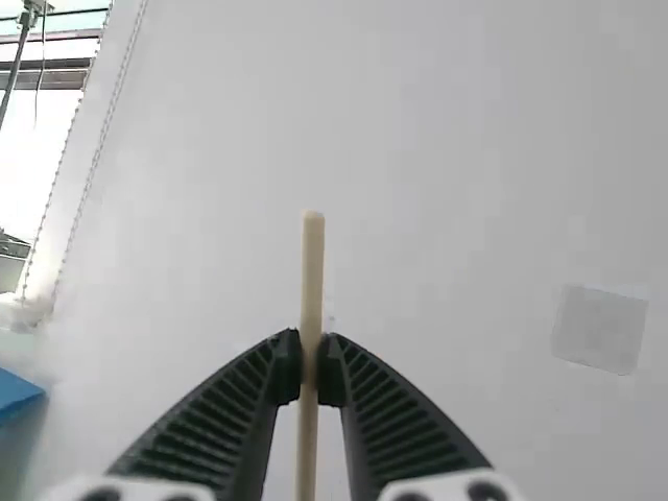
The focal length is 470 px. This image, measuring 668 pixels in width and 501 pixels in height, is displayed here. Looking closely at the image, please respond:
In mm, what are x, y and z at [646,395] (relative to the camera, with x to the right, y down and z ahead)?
(211, 101, 330)

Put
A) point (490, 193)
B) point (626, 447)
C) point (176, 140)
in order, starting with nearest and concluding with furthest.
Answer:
point (626, 447) < point (490, 193) < point (176, 140)

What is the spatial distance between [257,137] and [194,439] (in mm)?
419

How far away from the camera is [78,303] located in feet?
1.64

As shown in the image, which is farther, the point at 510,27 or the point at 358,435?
the point at 510,27

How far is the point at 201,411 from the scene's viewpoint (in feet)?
0.30

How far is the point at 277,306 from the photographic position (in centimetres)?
43.0

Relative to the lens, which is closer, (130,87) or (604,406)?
(604,406)

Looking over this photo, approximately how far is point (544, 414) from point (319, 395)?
28.2 cm

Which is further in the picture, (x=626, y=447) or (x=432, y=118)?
(x=432, y=118)

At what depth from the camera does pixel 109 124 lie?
0.54 meters

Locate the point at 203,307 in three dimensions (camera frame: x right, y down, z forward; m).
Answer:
(-0.136, 0.054, 0.453)

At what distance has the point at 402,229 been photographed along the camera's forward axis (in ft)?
1.33

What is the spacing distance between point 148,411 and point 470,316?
1.028 feet

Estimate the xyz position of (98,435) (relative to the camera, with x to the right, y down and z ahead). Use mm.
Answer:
(-241, 181, 463)

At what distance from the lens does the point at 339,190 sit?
0.43 meters

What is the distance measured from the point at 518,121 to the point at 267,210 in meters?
0.24

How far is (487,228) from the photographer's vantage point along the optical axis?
38.5 cm

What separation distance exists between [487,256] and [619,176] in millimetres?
114

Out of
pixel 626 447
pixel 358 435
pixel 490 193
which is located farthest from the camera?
pixel 490 193

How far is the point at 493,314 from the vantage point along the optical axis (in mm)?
371

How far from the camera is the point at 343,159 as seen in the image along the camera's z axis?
43.7 centimetres

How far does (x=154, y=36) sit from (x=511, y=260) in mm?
464
